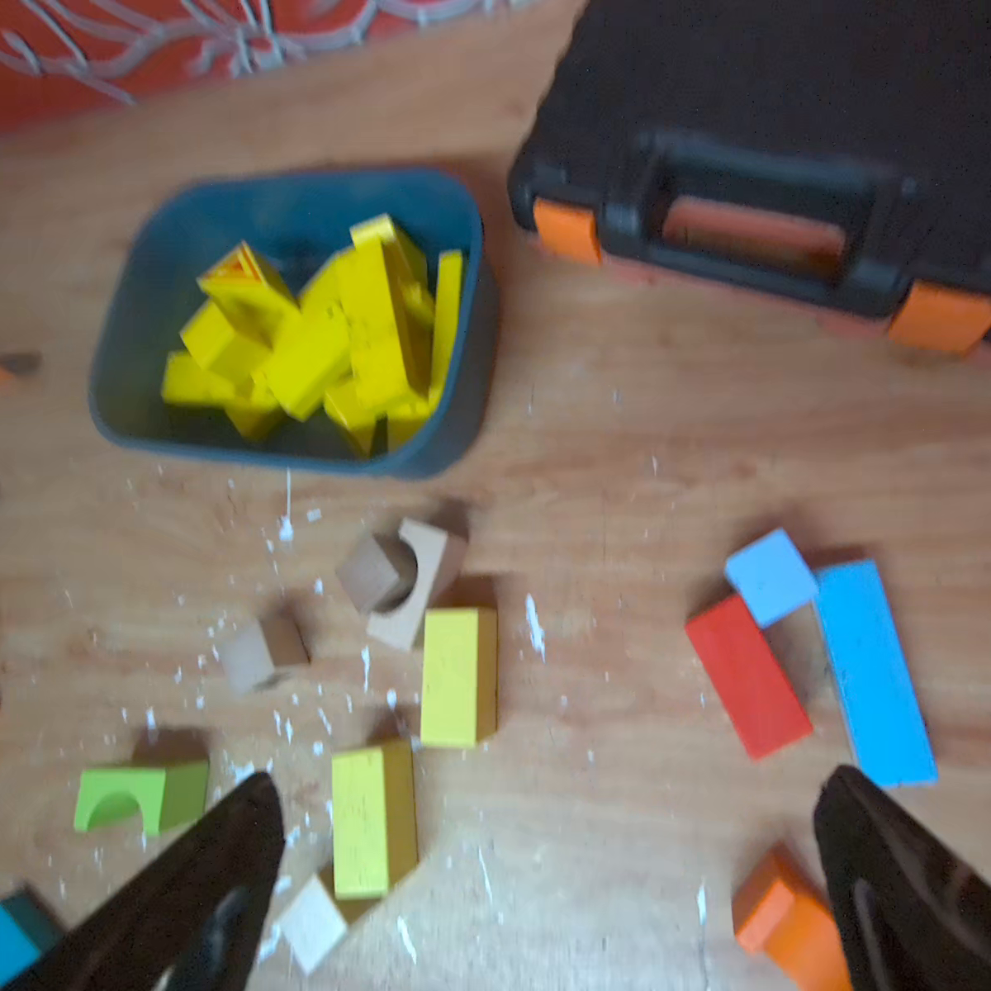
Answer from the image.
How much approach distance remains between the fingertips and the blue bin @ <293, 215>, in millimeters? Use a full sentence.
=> Along where the gripper points, the separation between its tips and the blue bin @ <293, 215> is 333 millimeters.
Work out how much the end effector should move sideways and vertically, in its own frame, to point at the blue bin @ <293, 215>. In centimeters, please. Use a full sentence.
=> The in-plane displacement from the gripper axis to the blue bin @ <293, 215> amounts to 17.5 centimeters to the left and 7.3 centimeters up.
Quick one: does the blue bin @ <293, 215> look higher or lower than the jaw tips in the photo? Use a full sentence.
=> The blue bin @ <293, 215> is higher in the photo.
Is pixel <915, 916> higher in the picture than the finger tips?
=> No.
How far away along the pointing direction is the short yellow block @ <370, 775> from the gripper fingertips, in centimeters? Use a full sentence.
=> The remaining forward travel before the fingers are even with the short yellow block @ <370, 775> is 12.3 centimeters.
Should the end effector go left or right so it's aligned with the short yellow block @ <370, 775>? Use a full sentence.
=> To grasp the short yellow block @ <370, 775>, the jaws have to slide left.
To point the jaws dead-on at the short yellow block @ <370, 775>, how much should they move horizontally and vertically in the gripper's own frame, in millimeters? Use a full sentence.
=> The alignment correction needed for the short yellow block @ <370, 775> in the gripper's own frame is 94 millimeters to the left and 155 millimeters down.
